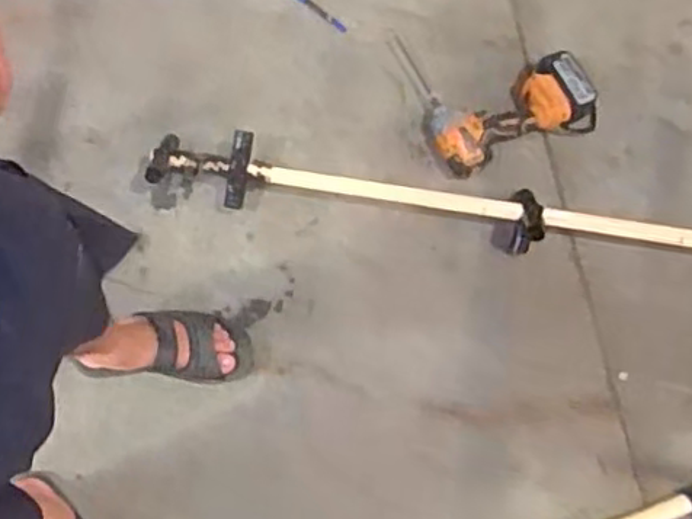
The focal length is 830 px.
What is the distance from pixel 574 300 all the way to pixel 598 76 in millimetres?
402

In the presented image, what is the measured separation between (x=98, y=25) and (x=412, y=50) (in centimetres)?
56.8

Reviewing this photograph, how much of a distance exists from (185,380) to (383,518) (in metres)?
0.367

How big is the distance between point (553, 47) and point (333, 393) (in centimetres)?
72.2

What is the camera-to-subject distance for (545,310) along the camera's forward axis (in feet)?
4.638

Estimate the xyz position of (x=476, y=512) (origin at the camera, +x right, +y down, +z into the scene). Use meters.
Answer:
(0.189, 0.382, 1.327)

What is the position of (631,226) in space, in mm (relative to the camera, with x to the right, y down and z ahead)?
(452, -57, 1437)

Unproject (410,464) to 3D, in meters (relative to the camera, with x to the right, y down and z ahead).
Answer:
(0.094, 0.316, 1.336)

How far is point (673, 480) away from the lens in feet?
4.564

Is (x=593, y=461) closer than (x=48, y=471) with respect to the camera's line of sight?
No

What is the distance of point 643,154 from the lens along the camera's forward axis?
4.868 ft

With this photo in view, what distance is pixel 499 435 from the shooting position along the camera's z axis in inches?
53.61

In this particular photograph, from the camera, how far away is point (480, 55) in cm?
148.9

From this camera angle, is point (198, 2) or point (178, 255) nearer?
point (178, 255)

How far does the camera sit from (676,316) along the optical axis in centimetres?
144.7

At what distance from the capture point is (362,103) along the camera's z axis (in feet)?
4.784

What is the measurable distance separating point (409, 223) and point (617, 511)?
0.536 metres

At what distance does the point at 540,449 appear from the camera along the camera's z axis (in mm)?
1364

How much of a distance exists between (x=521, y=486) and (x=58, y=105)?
96.0 cm

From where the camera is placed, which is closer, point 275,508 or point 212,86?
point 275,508

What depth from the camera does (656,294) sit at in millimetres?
1445
